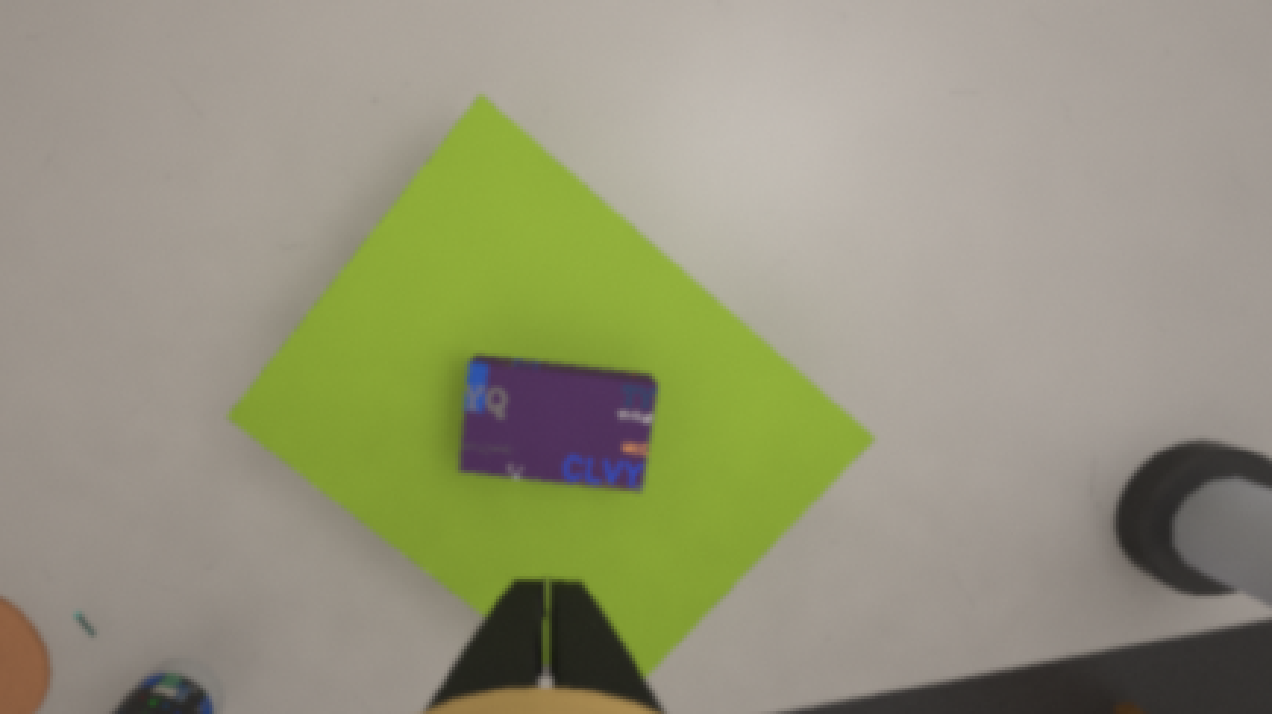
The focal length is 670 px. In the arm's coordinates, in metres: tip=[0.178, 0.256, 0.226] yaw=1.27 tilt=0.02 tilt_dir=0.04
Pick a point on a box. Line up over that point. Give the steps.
Box: at (556, 421)
Where the gripper would land: (548, 429)
Offset right in the image ≈ 0.003 m
Offset up in the image ≈ 0.004 m
Image right, in the arm's axes = (cos(yaw), sin(yaw)) = (cos(1.27), sin(1.27)) = (0.296, 0.955)
Image up, in the arm's axes = (-sin(yaw), cos(yaw)) = (-0.955, 0.296)
Move = offset right × image right + offset up × image up = 0.003 × (0.296, 0.955) + 0.004 × (-0.955, 0.296) = (-0.003, 0.004) m
Target = tip + move = (0.178, 0.256) + (-0.003, 0.004) = (0.175, 0.260) m
Distance to move = √((-0.003)² + 0.004²) = 0.005 m
Lined up to begin with (within 0.02 m)? 0.005 < 0.02, so yes
